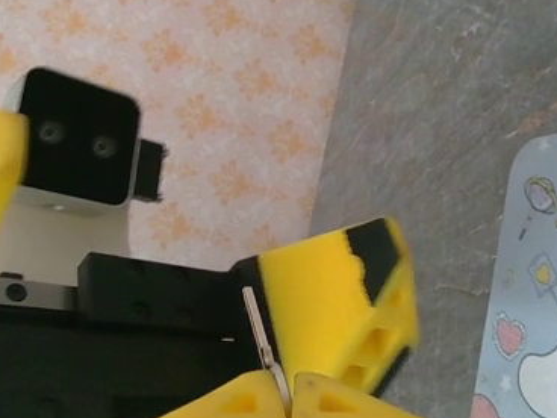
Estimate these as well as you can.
what depth is the spot at pixel x=423, y=402 at
a: 40.2 cm
b: 57.7 cm

a

Camera distance of the spot at pixel x=553, y=114?
a: 33.9 cm
b: 133.0 cm
c: 67.1 cm

a

what is distance of the spot at pixel x=539, y=414 to the camera
a: 20.0 cm
b: 32.6 cm
c: 53.1 cm
d: 12.3 cm

a

Which would the camera see as farther away: the spot at pixel x=451, y=56 or the spot at pixel x=194, y=50?
a: the spot at pixel x=194, y=50
b: the spot at pixel x=451, y=56

a

Quick one: depth of the spot at pixel x=31, y=350?
a: 14.8 cm
b: 8.3 cm

a

